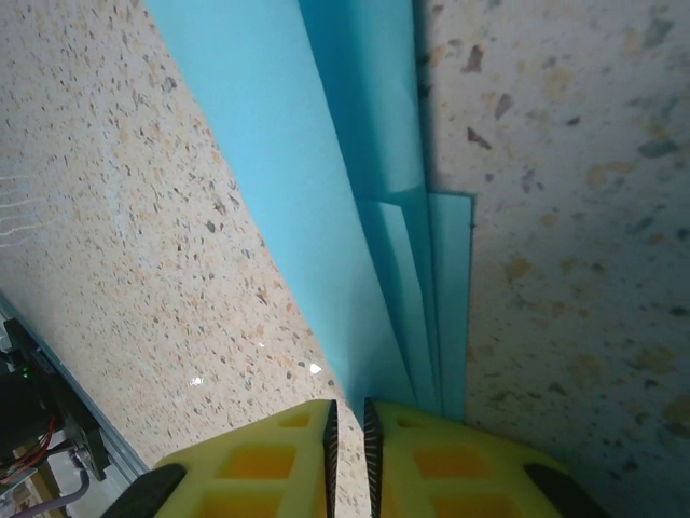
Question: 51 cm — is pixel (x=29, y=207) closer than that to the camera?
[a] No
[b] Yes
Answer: b

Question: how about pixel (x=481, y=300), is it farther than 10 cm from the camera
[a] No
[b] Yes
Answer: a

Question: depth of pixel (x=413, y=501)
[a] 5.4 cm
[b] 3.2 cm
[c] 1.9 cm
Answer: a

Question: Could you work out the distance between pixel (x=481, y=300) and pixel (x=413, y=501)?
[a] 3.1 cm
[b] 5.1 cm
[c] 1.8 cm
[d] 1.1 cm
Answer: a

